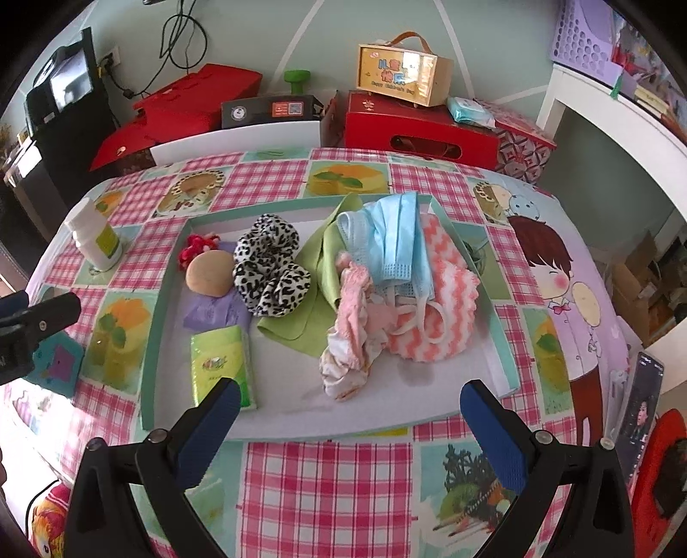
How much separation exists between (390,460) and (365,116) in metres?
0.538

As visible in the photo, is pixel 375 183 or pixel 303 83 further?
pixel 303 83

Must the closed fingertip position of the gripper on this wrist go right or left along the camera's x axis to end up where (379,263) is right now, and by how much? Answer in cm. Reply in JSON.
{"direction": "right", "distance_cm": 2.3}

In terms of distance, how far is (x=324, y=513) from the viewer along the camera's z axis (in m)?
0.142

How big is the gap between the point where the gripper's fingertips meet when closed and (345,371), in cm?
4.0

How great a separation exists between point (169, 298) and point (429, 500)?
11.22 inches

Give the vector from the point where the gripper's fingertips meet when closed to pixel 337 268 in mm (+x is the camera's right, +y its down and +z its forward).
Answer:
(-8, -61, 58)

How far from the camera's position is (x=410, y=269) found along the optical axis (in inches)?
7.34

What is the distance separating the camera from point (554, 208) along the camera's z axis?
1.132 feet

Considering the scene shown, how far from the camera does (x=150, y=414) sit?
5.96 inches

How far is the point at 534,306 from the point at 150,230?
1.670 ft

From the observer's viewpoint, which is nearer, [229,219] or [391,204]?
[391,204]

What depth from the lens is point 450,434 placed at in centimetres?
17.5

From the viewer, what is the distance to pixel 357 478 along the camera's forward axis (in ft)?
0.520

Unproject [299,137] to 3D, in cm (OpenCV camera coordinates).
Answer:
(-9.2, -30.9, 41.9)

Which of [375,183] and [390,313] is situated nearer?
[390,313]

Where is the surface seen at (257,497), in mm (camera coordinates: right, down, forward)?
(-66, 142, 146)

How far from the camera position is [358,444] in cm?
17.3

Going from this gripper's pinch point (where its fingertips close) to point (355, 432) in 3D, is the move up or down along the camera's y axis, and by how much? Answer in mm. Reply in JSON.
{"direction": "down", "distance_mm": 49}

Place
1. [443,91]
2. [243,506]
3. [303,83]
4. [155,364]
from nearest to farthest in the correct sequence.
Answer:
[243,506] < [155,364] < [443,91] < [303,83]

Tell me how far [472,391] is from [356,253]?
145mm

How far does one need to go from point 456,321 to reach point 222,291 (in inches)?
7.70

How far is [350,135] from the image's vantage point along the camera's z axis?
1.446 ft

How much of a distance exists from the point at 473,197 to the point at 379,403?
0.320m

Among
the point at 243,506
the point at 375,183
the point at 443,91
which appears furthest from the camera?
the point at 443,91

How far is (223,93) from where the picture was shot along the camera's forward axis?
40.0 cm

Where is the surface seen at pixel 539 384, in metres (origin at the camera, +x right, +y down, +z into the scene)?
(0.178, 0.076, 0.190)
